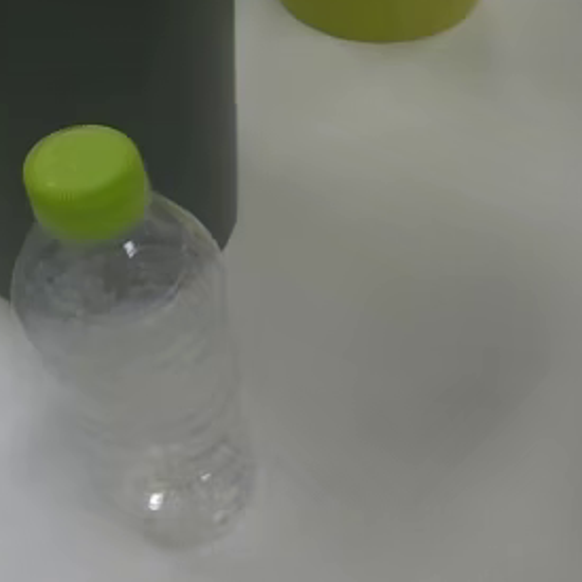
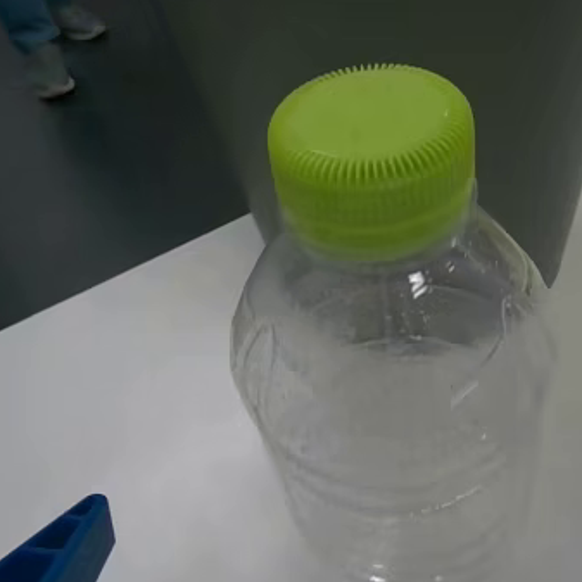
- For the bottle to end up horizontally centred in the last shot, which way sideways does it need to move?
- left
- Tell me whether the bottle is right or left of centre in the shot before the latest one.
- left
